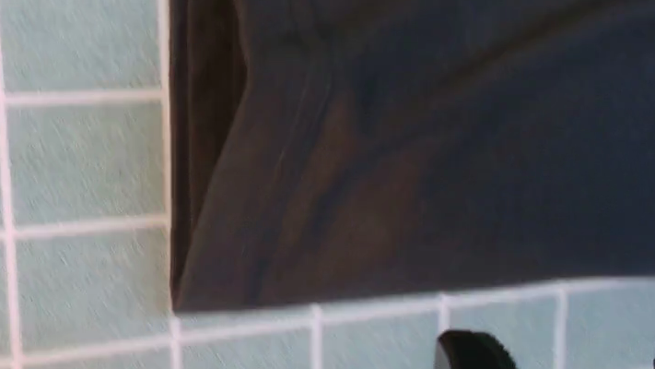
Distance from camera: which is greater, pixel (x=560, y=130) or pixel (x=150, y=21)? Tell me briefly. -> Pixel (x=560, y=130), I'd say.
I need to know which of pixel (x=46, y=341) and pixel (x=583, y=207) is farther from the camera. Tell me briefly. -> Pixel (x=583, y=207), by depth.
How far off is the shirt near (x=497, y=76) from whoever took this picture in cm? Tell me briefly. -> Maybe 28.5 cm.
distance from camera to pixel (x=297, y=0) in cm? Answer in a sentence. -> Its depth is about 25.5 cm.
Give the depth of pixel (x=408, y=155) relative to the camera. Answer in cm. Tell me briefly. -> 27.6 cm.
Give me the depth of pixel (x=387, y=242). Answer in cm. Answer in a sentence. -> The camera is 27.9 cm from pixel (x=387, y=242).
